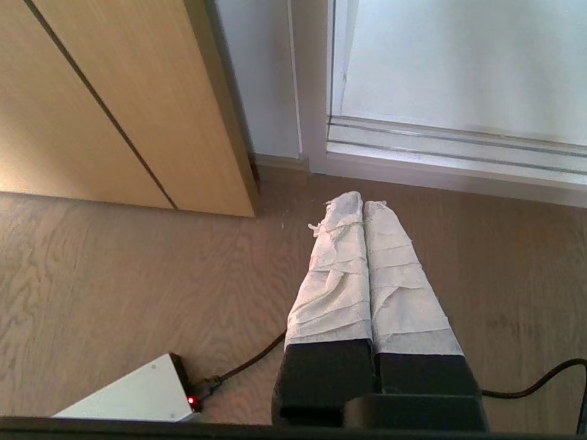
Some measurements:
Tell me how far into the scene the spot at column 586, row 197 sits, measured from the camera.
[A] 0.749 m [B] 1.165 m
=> [A] 0.749 m
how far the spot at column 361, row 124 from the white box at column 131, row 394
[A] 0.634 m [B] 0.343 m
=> [A] 0.634 m
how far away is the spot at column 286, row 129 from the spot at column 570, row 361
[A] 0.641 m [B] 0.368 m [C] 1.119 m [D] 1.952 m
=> [A] 0.641 m
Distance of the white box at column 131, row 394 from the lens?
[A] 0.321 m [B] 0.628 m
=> [B] 0.628 m
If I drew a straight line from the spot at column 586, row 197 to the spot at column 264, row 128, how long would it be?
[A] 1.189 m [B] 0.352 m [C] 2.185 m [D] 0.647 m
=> [D] 0.647 m
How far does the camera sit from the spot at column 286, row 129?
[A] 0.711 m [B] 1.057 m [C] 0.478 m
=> [A] 0.711 m
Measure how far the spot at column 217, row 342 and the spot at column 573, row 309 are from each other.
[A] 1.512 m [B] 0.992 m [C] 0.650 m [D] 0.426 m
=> [C] 0.650 m
